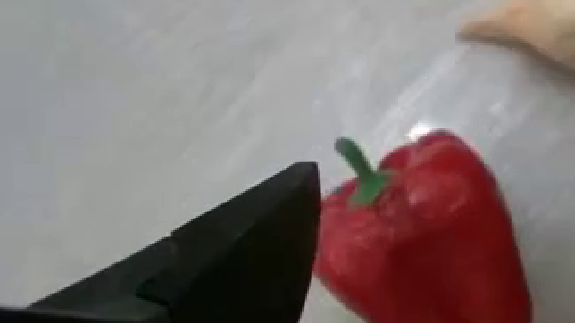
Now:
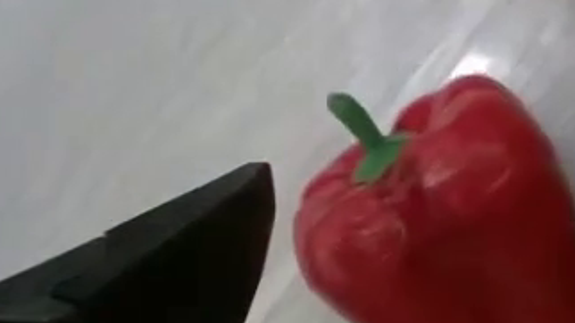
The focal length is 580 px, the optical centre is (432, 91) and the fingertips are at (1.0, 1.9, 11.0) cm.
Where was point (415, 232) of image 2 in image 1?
[399, 236]
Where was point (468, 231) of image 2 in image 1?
[437, 237]
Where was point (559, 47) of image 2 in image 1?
[504, 116]
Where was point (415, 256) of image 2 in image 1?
[399, 253]
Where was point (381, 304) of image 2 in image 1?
[370, 289]
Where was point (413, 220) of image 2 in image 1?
[398, 227]
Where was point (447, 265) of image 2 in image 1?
[423, 256]
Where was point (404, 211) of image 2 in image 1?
[392, 221]
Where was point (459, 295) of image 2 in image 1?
[430, 278]
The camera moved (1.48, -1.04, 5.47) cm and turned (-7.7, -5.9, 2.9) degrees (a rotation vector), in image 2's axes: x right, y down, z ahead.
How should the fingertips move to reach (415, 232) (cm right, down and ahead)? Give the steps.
In image 1: (399, 236)
Lens distortion: small
Without the rotation = (399, 236) rotated by (7.7, 5.9, -2.9) degrees = (464, 155)
Shift in y = 155 - 232 = -77 px
Pixels from centre = 155 - 91 = 64 px
Depth = (focal length · move down - pixels from centre · move ahead) / shift = (580 · (-1.04) - 64 · 5.47) / (-77) = (-603.2 - 350.08) / (-77) = -953.28 / (-77) = 12.4 cm
Right of the camera = (x - centre x) · depth / focal length = (415 - 432) · 12.4 / 580 = -0.4 cm
Down from the camera = (y - centre y) · depth / focal length = (232 - 91) · 12.4 / 580 = 3.0 cm
Offset = (right, down, depth) - fingertips = (-0.4, 3.0, 12.4) - (1.0, 1.9, 11.0) = (-1.4, 1.1, 1.4) cm
Would the fingertips close on that exact spot? maybe
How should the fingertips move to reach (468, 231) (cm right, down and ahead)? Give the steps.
In image 1: (437, 237)
Lens distortion: small
Without the rotation = (437, 237) rotated by (7.7, 5.9, -2.9) degrees = (502, 155)
Shift in y = 155 - 231 = -76 px
Pixels from centre = 155 - 91 = 64 px
Depth = (focal length · move down - pixels from centre · move ahead) / shift = (580 · (-1.04) - 64 · 5.47) / (-76) = (-603.2 - 350.08) / (-76) = -953.28 / (-76) = 12.5 cm
Right of the camera = (x - centre x) · depth / focal length = (468 - 432) · 12.5 / 580 = 0.8 cm
Down from the camera = (y - centre y) · depth / focal length = (231 - 91) · 12.5 / 580 = 3.0 cm
Offset = (right, down, depth) - fingertips = (0.8, 3.0, 12.5) - (1.0, 1.9, 11.0) = (-0.2, 1.1, 1.5) cm
Would the fingertips close on that exact spot? maybe
